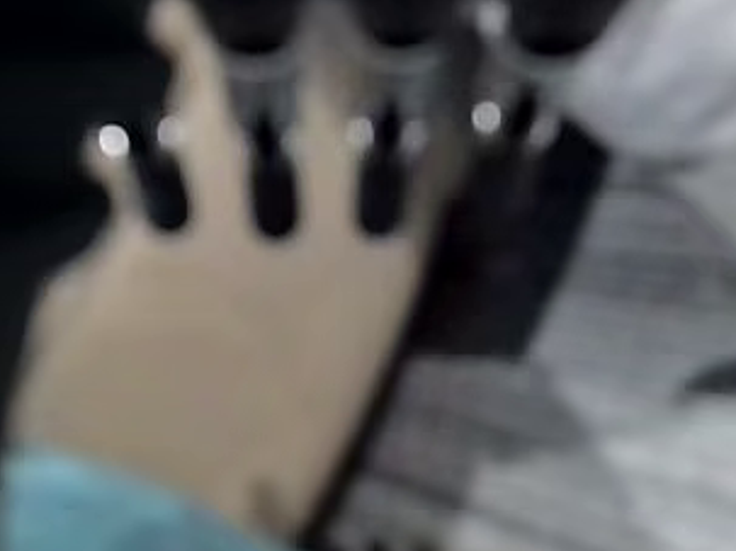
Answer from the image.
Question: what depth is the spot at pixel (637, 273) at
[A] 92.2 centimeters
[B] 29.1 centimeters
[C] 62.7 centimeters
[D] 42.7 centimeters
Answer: [D]

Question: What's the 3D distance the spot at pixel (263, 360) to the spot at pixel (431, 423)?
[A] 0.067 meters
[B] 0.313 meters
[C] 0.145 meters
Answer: [C]

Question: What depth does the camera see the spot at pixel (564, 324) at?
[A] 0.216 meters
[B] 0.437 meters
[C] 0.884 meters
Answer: [B]

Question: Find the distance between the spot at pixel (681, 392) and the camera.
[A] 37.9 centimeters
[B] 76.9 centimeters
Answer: [A]

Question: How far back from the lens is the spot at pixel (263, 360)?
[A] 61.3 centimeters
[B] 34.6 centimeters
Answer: [B]

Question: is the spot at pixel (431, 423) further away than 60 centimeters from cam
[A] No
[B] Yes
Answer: [A]

